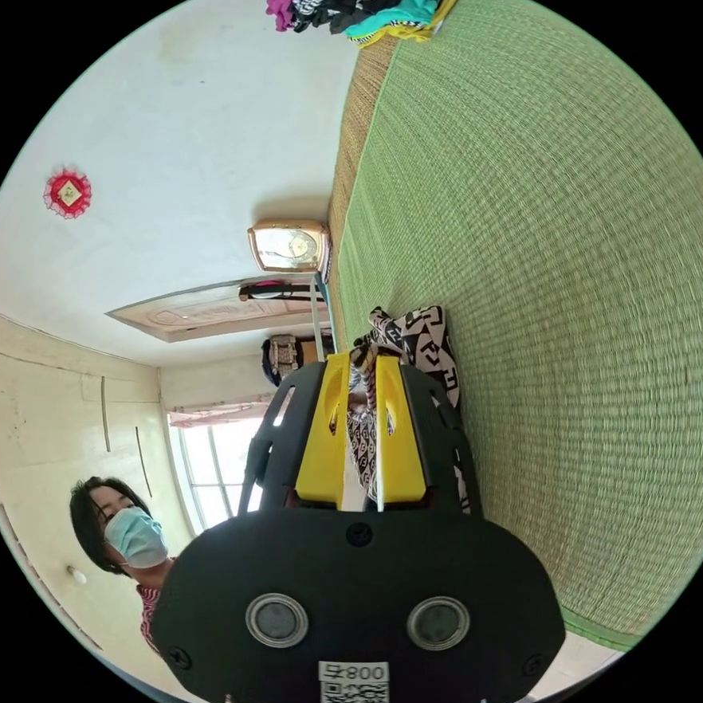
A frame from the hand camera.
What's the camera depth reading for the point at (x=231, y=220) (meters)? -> The distance between the camera and the point at (x=231, y=220) comes out to 0.80 meters.
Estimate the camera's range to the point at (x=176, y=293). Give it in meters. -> The distance between the camera and the point at (x=176, y=293) comes out to 1.23 meters.
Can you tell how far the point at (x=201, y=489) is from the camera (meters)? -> The range from the camera to the point at (x=201, y=489) is 2.80 meters.
